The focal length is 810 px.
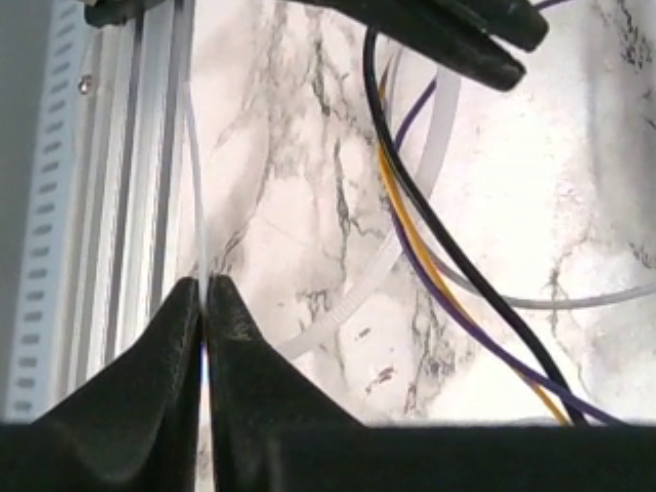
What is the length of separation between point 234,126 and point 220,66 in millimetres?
29

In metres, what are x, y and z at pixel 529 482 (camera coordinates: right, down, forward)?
(0.008, 0.010, 0.034)

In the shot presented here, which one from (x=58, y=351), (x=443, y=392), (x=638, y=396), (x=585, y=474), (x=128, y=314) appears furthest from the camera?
(x=58, y=351)

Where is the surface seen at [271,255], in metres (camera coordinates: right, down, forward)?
(-0.020, 0.003, 0.278)

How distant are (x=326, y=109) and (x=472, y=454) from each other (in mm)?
245

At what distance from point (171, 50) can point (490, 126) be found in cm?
16.6

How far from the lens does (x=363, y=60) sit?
0.260m

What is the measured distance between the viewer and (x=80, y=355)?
342 millimetres

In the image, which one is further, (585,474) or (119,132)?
(119,132)

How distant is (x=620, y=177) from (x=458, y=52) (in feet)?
0.411

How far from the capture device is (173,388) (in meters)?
0.092

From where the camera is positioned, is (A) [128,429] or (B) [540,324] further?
(B) [540,324]

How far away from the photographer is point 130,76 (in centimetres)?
35.9

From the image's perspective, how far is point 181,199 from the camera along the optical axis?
316mm

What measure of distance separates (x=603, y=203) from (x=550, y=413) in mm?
53

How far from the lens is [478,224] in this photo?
0.228 meters

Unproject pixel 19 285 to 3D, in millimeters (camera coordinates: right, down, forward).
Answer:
(-155, 20, 390)

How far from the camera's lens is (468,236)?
0.753ft

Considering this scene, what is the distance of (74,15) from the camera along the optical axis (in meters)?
0.404

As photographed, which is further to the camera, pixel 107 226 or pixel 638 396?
pixel 107 226

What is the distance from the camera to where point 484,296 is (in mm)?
215

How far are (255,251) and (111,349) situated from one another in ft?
0.291

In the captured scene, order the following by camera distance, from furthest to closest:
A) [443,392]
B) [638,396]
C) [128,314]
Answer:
[128,314] → [443,392] → [638,396]
